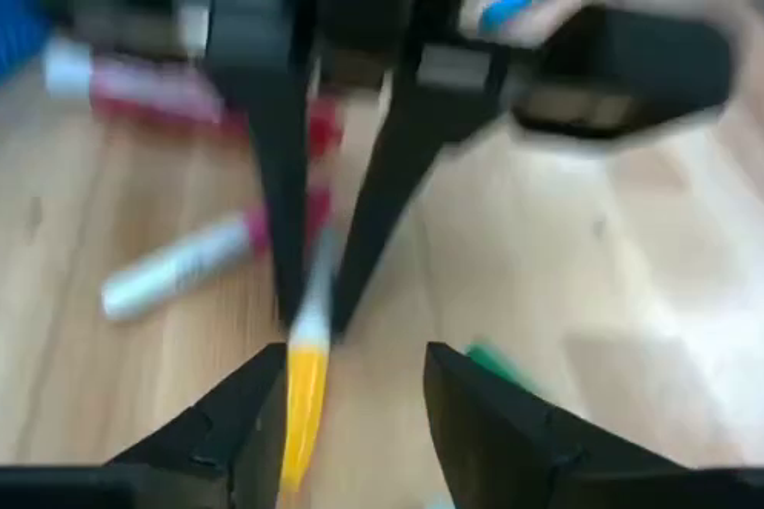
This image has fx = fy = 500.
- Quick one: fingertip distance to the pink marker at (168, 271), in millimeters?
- 78 mm.
